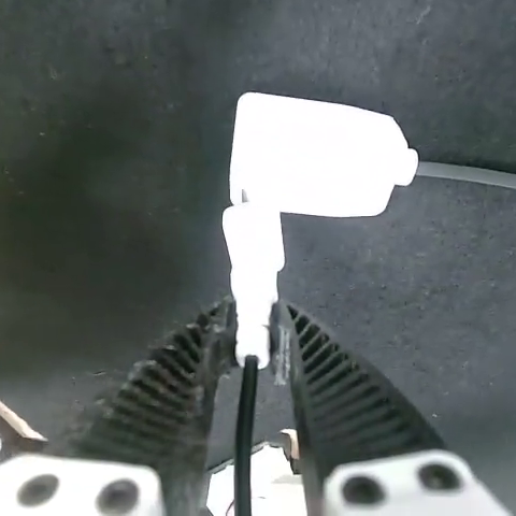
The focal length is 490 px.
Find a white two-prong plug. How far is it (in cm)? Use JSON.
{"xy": [253, 263], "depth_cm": 13.0}
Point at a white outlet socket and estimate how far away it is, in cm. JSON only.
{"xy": [317, 156], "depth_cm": 13.8}
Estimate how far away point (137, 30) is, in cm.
13.6
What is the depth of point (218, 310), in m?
0.129
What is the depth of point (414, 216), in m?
0.171
